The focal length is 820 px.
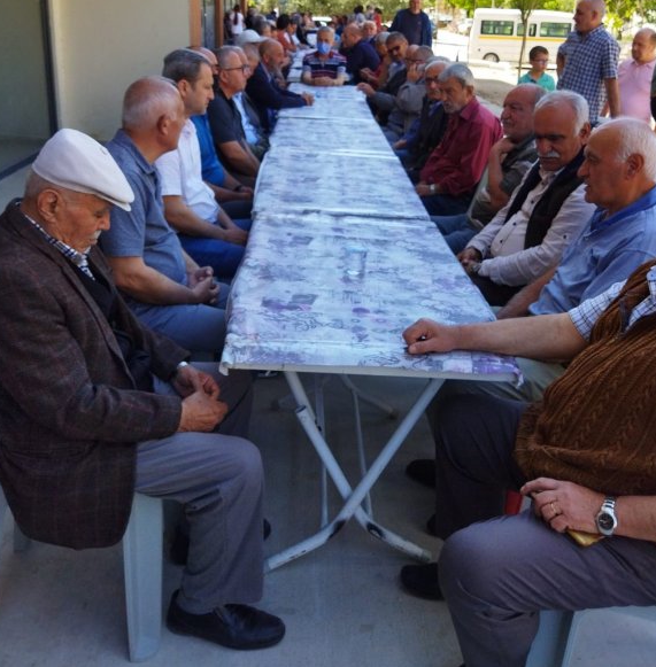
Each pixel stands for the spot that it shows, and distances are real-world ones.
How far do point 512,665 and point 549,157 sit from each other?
207 centimetres

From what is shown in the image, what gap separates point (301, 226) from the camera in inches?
130

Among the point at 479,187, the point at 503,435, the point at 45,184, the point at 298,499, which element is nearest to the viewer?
the point at 45,184

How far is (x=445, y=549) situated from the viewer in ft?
6.17

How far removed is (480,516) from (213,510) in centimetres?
81

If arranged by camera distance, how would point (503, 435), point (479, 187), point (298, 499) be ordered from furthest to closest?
point (479, 187), point (298, 499), point (503, 435)

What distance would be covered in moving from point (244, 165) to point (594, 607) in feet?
13.7

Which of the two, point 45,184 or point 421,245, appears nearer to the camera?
point 45,184

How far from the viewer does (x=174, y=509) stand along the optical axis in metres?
2.70

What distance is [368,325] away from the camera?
2.28m

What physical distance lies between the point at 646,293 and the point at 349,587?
121 centimetres

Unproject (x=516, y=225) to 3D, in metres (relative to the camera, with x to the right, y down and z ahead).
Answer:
(0.83, -0.47, 3.56)

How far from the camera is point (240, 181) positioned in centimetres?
557

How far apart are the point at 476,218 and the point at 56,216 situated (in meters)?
3.03

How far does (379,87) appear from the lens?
10.5 m

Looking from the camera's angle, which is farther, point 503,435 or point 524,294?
point 524,294

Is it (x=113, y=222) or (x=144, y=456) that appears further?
(x=113, y=222)

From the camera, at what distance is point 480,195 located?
14.4 feet

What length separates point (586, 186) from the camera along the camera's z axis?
2.73 m

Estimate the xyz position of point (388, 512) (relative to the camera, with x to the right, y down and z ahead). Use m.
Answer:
(0.21, 0.62, 2.82)

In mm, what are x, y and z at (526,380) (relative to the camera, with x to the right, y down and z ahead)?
(640, 152, 2608)

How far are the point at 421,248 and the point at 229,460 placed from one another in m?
1.40

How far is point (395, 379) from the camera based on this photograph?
12.6ft
